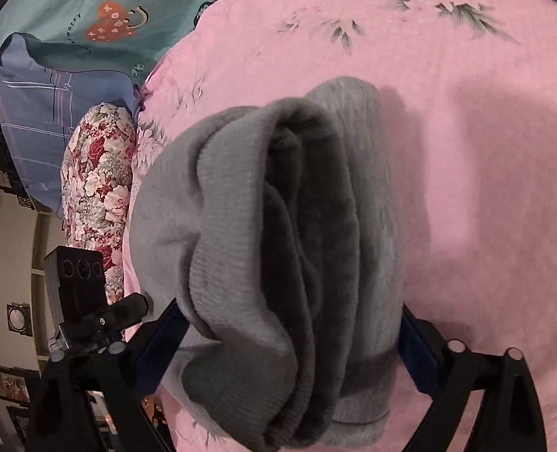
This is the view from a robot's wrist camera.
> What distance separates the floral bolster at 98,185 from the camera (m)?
~0.466 metres.
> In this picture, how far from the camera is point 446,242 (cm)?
~9.2 centimetres.
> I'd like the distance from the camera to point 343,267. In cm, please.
~8.5 centimetres.
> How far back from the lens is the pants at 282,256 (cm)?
~7.7 centimetres.
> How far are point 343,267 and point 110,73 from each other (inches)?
~26.1 inches.
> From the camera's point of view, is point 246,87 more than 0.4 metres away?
No.
